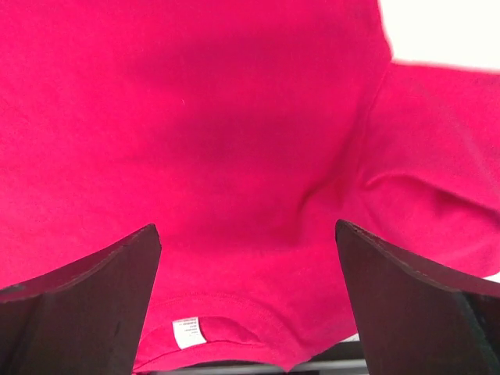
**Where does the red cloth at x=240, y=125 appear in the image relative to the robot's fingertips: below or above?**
above

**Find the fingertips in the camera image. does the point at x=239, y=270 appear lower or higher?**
lower

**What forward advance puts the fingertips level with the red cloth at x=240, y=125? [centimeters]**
9.9

